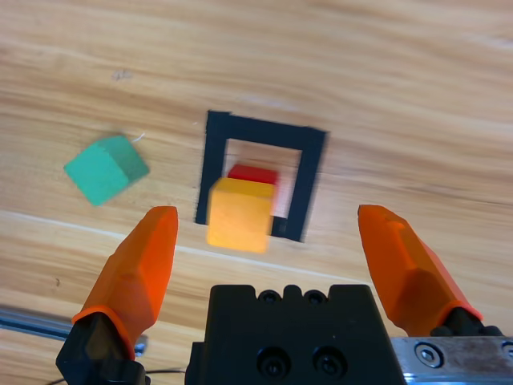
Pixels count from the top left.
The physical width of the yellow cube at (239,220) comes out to 41 mm.
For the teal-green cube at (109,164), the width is 54 mm.
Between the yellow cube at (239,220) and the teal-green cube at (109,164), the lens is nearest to the yellow cube.
